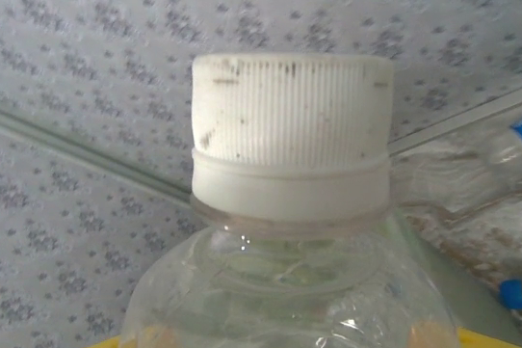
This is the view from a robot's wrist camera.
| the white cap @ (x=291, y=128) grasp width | 4.0 centimetres |
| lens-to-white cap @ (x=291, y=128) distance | 6.7 centimetres |
